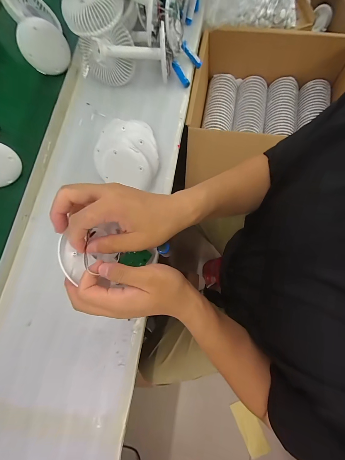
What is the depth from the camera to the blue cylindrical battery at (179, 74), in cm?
53.3
